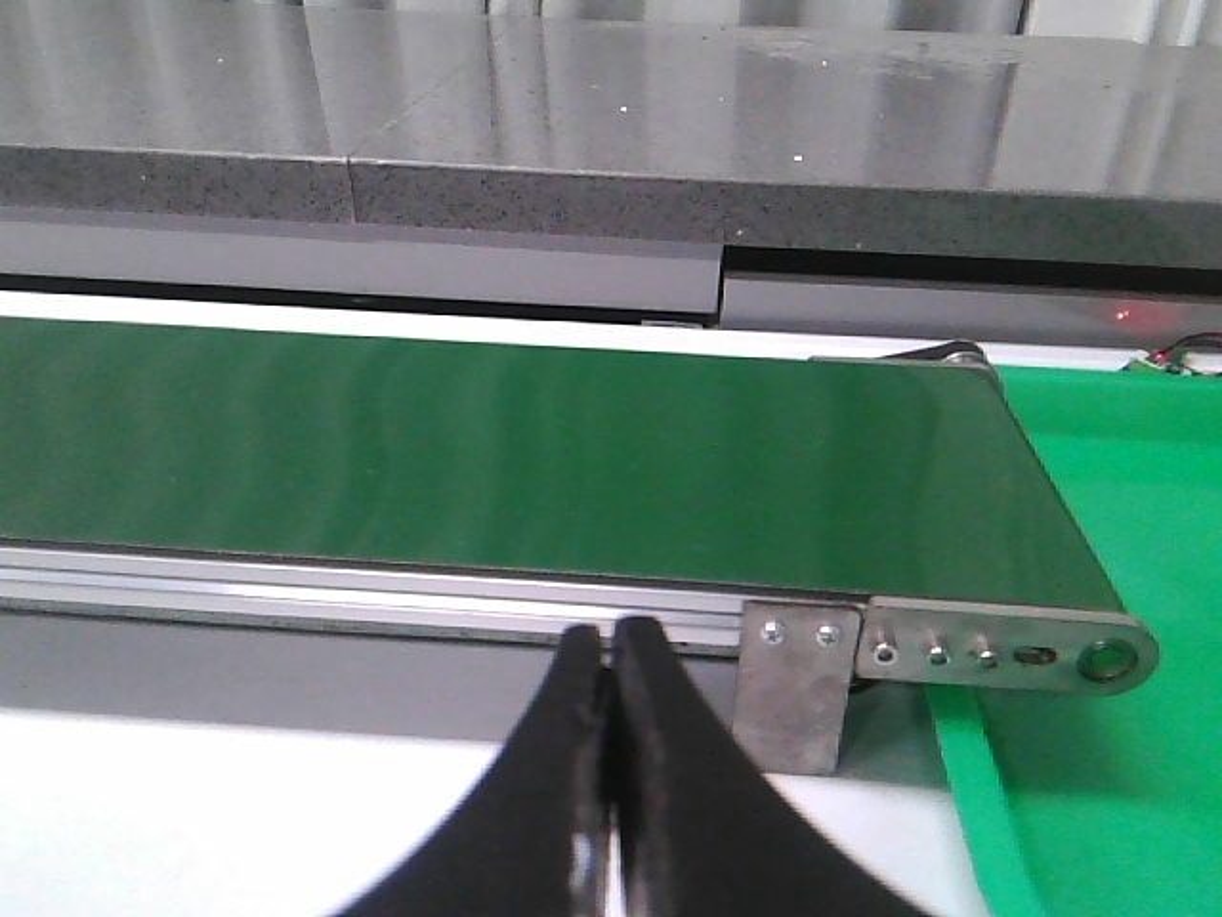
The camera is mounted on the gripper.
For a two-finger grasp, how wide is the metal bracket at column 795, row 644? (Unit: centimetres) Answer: 3.2cm
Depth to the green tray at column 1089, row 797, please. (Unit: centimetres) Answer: 29.4cm
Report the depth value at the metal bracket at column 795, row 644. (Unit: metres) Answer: 0.276m
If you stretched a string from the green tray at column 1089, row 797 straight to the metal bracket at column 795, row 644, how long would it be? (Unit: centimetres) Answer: 10.9cm
